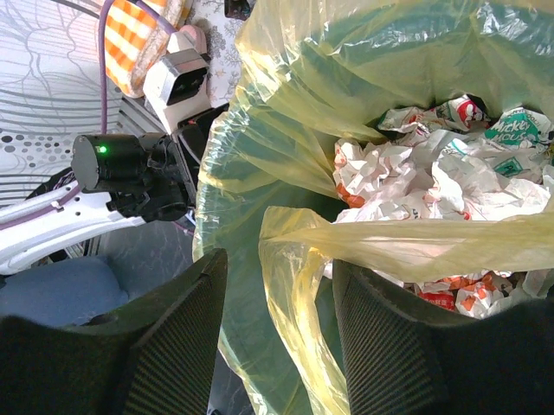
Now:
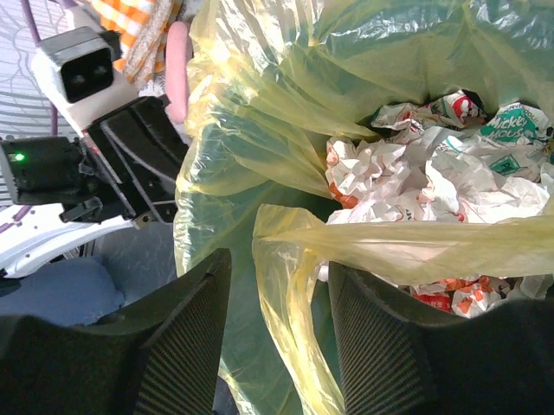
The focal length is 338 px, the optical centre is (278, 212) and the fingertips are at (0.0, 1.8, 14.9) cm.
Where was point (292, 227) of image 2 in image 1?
[297, 227]
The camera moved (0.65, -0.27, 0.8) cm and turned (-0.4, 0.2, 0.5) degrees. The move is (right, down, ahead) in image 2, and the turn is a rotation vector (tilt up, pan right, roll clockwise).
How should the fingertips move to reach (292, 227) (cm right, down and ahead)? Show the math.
In image 1: (297, 227)
Lens distortion: small
With the camera's turn undone = (297, 227) rotated by (0.4, -0.2, -0.5) degrees = (296, 224)
Disparity in x = 296 - 292 = 4 px, too small to triangulate
Depth ≈ 14.5 cm
Right of the camera = (x - centre x) * depth / focal length = (292 - 278) * 14.5 / 338 = 0.6 cm
Down from the camera = (y - centre y) * depth / focal length = (227 - 212) * 14.5 / 338 = 0.6 cm
Offset = (right, down, depth) - fingertips = (0.6, 0.6, 14.5) - (0.0, 1.8, 14.9) = (0.6, -1.2, -0.4) cm
Between the fingers? maybe
